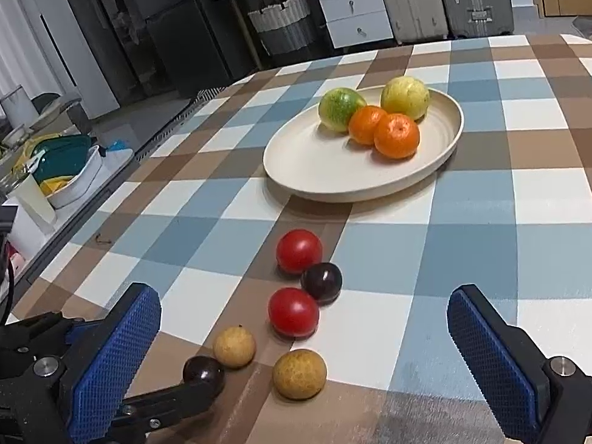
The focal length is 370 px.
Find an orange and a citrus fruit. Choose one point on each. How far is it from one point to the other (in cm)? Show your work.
Orange: pixel (396, 132), depth ≈ 32.5 cm
Citrus fruit: pixel (335, 107), depth ≈ 39.0 cm
Gap across the image ≈ 6.1 cm
Depth gap = 39.0 - 32.5 = 6.5 cm
Distance = sqrt(gap across the image^2 + depth gap^2) = sqrt(6.1^2 + 6.5^2) = 8.9 cm
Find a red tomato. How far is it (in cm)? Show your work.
Location: (298, 248)
Edges: (277, 262), (318, 238)
Span in pixels = sqrt((318 - 277)^2 + (262 - 238)^2) = 48 px
Actual span ≈ 3.4 cm
Distance = focal length * actual span / span in pixels = 370 * 3.4 / 48 = 26.2 cm
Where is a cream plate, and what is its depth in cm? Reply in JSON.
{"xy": [315, 163], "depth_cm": 38.0}
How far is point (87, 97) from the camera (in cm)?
348.7
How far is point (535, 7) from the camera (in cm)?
221.7
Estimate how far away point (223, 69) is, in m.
2.709
